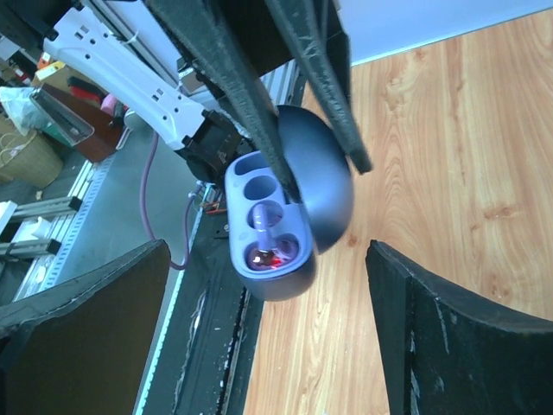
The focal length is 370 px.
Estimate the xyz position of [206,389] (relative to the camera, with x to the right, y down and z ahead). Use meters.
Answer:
(-0.088, 0.230, 0.469)

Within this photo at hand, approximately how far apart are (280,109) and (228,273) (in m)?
0.447

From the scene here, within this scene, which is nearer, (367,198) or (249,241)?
(249,241)

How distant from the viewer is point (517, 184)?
16.37 inches

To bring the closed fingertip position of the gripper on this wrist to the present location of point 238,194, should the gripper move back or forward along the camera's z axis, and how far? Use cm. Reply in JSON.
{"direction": "back", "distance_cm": 1.9}

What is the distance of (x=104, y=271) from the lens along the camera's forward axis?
4.23 inches

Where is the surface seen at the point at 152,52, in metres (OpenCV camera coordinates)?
(-0.265, -0.331, 0.788)

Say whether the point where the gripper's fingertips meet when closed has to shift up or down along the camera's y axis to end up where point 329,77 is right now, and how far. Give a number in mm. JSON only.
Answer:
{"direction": "up", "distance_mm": 55}

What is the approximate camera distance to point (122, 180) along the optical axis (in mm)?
837

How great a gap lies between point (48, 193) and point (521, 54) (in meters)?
3.322

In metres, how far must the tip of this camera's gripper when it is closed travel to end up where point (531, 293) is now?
0.333

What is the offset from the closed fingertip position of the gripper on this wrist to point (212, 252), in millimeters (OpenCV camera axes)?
(-94, 54, 432)

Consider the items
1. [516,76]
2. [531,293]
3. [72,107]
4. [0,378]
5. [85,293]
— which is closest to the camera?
[0,378]

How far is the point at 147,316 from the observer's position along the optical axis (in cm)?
12.3

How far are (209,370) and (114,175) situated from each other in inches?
22.06

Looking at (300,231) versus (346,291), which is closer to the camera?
(300,231)

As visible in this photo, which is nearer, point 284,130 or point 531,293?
point 284,130

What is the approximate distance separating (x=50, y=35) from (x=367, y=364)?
50.0 centimetres

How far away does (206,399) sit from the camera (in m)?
0.462

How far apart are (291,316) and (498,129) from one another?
0.350 metres

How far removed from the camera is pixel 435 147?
1.615ft

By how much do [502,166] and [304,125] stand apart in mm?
411

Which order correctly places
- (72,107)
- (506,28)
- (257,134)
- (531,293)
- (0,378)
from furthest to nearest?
(72,107), (506,28), (531,293), (257,134), (0,378)

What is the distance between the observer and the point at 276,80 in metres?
0.750

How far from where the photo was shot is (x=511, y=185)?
419 millimetres

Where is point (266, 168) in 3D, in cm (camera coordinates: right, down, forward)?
(-0.4, -1.4, 13.2)

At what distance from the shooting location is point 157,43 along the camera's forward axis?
0.778 meters
